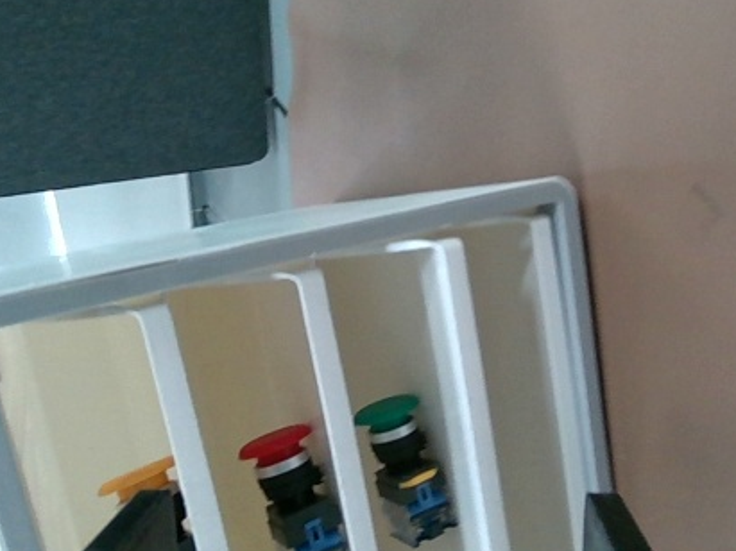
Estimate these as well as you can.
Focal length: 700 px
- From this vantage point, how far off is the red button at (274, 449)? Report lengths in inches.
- 13.7 in.
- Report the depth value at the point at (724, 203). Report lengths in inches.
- 11.4 in.
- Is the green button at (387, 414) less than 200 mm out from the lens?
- No.
